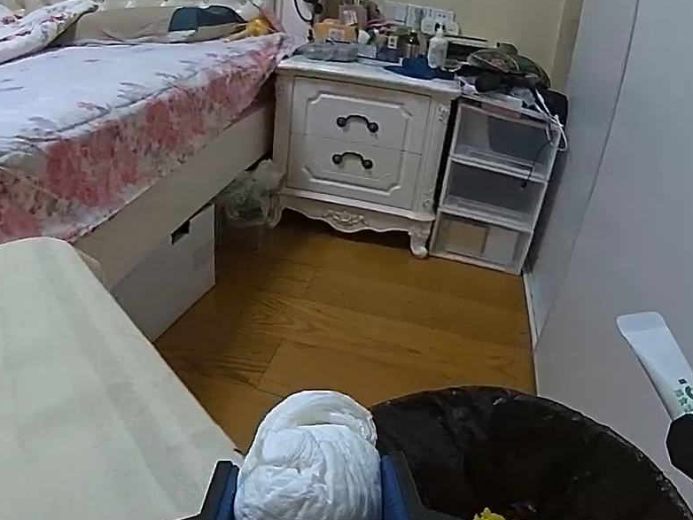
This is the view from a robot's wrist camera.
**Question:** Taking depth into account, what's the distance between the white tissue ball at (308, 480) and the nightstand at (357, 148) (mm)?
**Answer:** 1552mm

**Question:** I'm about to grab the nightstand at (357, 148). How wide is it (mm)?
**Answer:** 497mm

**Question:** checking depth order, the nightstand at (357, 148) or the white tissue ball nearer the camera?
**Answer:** the white tissue ball

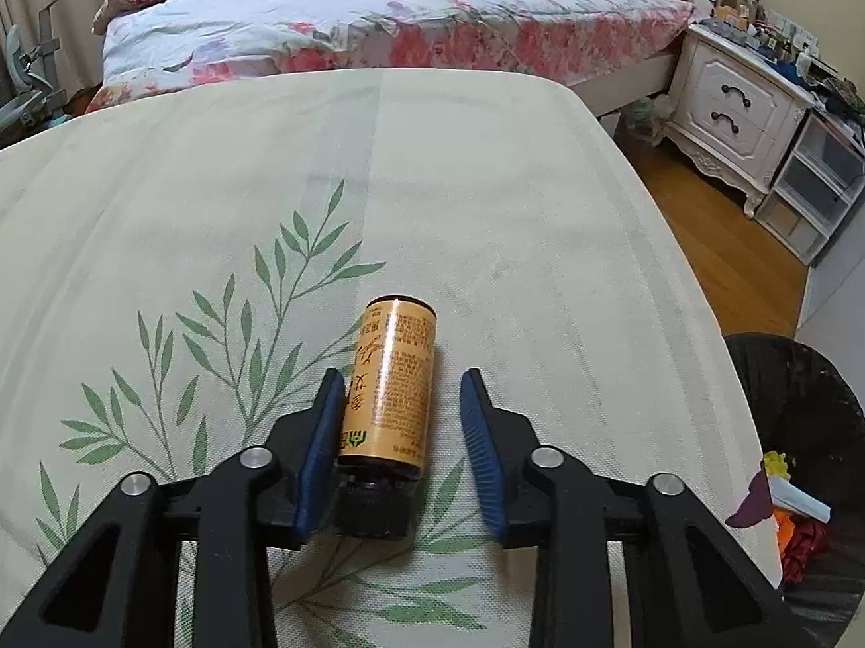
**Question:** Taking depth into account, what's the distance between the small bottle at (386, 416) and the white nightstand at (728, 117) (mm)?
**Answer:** 1589mm

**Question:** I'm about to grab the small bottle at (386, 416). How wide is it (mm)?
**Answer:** 22mm

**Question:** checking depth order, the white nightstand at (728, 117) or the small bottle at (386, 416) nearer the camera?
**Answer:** the small bottle

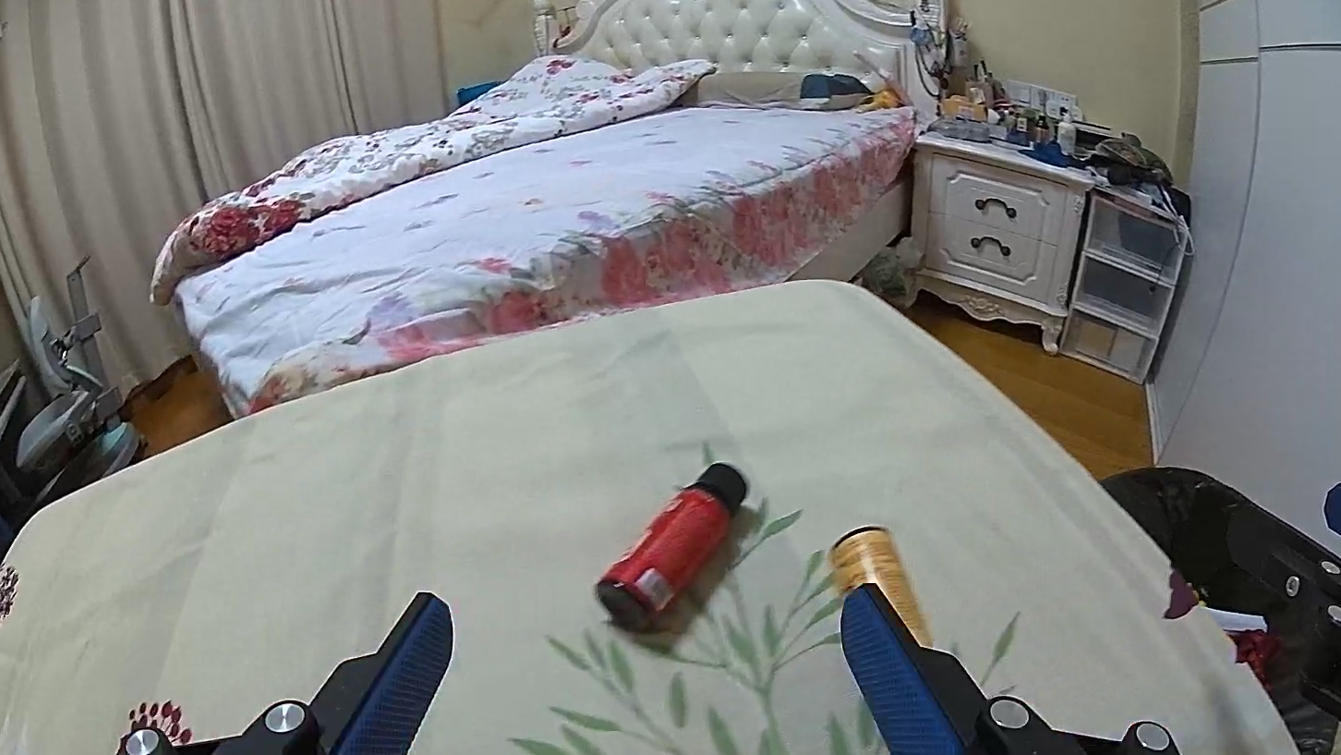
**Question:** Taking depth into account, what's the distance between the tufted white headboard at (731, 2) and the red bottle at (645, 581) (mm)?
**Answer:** 2243mm

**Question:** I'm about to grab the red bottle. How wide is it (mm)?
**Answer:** 23mm

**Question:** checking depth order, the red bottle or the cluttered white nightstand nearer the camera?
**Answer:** the red bottle

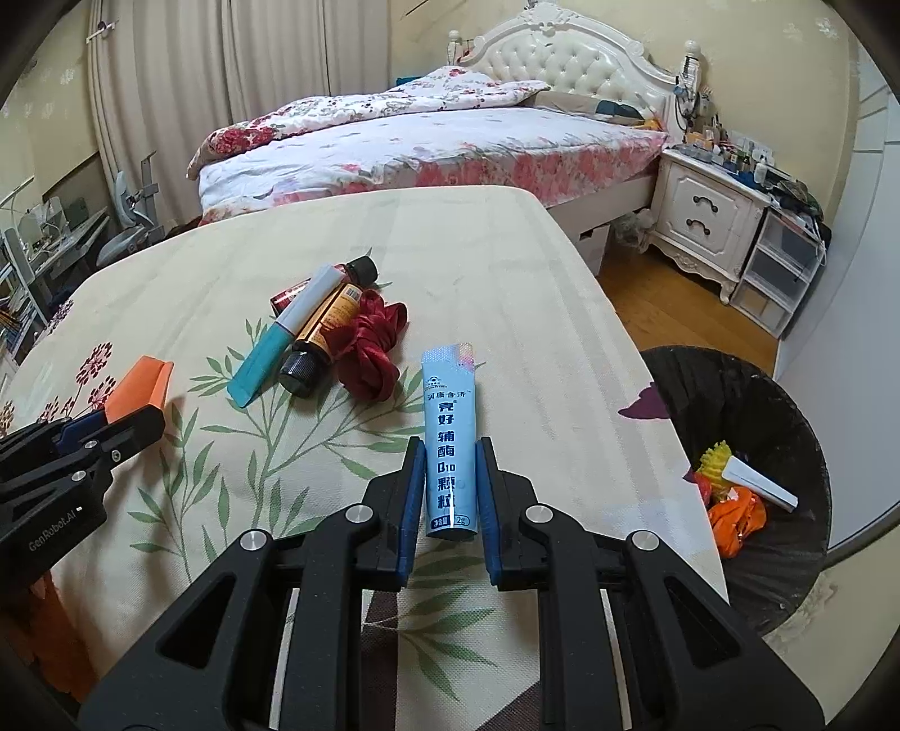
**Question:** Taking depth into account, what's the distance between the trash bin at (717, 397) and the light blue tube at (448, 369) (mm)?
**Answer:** 293mm

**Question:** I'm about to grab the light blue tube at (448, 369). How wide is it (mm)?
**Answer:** 17mm

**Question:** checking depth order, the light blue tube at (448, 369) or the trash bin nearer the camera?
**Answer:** the light blue tube

